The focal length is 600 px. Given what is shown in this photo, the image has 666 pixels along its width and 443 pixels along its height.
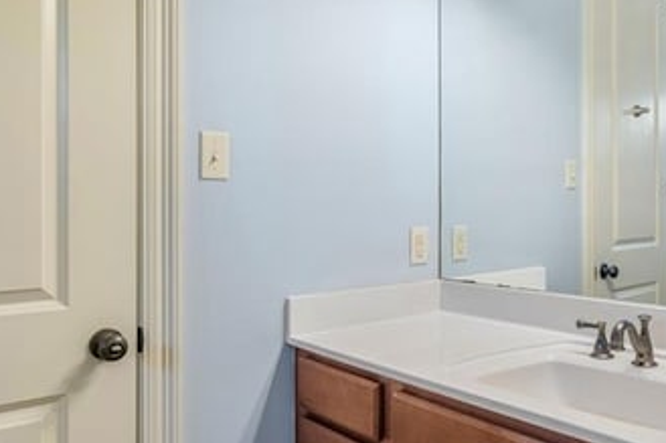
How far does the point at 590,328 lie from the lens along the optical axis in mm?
1384

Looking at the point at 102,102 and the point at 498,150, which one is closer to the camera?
the point at 102,102

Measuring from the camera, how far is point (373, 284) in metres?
1.72

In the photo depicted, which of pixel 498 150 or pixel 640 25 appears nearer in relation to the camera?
pixel 640 25

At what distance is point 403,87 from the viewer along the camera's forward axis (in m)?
1.79

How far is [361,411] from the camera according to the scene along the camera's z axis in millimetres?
1305

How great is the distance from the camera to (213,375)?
147 cm

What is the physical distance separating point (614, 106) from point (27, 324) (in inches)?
56.6

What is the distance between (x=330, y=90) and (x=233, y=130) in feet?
1.00

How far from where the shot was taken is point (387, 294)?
1738 millimetres

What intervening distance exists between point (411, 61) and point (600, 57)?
548mm

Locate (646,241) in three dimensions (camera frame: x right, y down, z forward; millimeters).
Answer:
(792, 51, 1418)

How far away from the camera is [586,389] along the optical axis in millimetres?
1238

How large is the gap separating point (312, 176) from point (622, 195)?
0.82 metres

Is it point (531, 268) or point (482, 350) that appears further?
point (531, 268)

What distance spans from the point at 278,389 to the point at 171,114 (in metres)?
0.71

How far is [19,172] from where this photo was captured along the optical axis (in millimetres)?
1275

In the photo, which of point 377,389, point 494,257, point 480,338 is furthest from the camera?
point 494,257

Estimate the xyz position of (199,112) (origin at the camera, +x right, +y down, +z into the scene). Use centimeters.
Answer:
(-29, -25, 144)

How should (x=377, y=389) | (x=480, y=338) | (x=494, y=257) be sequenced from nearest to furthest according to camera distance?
(x=377, y=389), (x=480, y=338), (x=494, y=257)

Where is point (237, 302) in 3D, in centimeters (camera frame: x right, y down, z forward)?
(-22, 19, 150)

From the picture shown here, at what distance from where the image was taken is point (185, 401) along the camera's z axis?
1.43 m

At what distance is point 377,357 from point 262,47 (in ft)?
2.63
